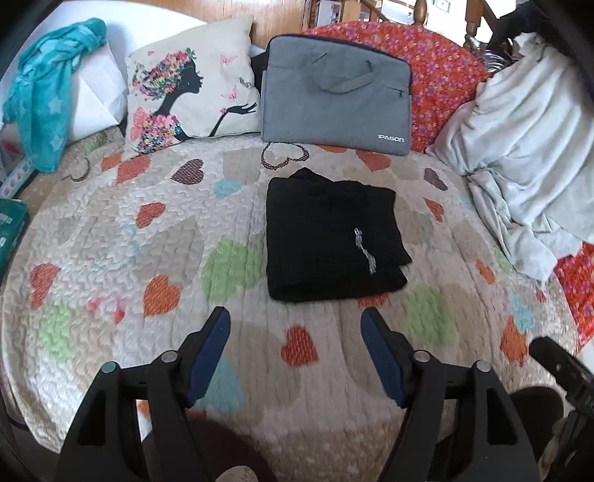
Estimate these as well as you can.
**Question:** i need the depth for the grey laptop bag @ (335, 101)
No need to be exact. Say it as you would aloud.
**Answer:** Four hundred forty-six millimetres

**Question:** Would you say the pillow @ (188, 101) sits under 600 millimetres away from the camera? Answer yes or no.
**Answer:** Yes

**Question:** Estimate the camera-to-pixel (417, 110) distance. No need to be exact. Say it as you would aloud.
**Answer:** Five hundred eighteen millimetres

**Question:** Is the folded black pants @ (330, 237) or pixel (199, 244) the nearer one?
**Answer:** The folded black pants @ (330, 237)

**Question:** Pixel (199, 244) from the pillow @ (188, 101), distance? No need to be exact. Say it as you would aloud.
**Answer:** Three hundred forty-seven millimetres

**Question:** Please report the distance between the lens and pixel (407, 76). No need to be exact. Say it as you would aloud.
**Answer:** Four hundred seventeen millimetres

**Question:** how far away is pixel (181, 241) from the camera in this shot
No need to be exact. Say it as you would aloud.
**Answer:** Three hundred ten millimetres

